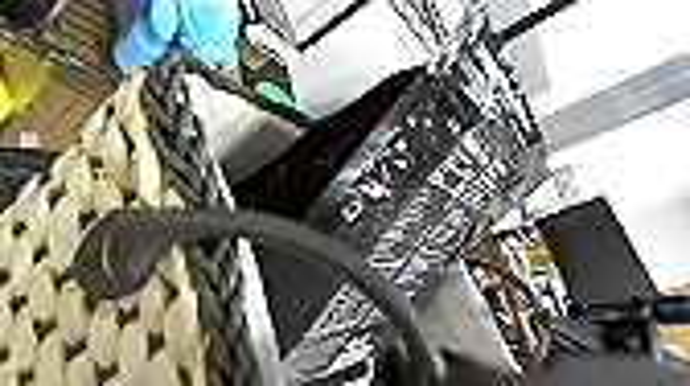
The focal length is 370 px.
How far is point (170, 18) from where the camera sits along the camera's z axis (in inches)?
23.63

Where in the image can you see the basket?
[125, 256]

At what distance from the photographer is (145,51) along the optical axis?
60.6 cm

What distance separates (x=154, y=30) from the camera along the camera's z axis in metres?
0.586
